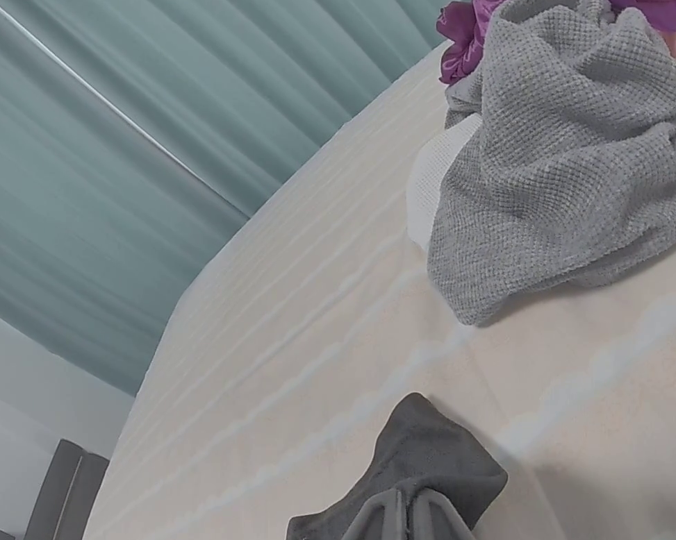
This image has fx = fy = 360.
[request] The point at (485,341) vs the point at (398,64), which is nearer the lens? Reply in plain English.
[reply] From the camera's viewpoint, the closer of the point at (485,341) and the point at (398,64) is the point at (485,341).
[request] Identify whichever of the point at (372,11) and the point at (210,195) lies farther from the camera. Reply in plain English.
[reply] Ranking the point at (372,11) and the point at (210,195) by depth, the farther comes out as the point at (210,195).
[request] Estimate the true distance between the point at (485,341) and the point at (551,53). Answer in centimetres. No need to be exact. Reply in plain English.
[reply] The point at (485,341) and the point at (551,53) are 15 cm apart.
[request] I'd like to know the distance between the point at (398,64) and the point at (599,319). Answer in centimetres. No need to be exact. Reply in plain English.
[reply] The vector from the point at (398,64) to the point at (599,319) has a length of 134 cm.
[request] Please report the distance between the lens and the point at (492,396). Answer in centimetres. No need to be exact. Reply in plain English.
[reply] From where the picture was taken, the point at (492,396) is about 16 cm away.
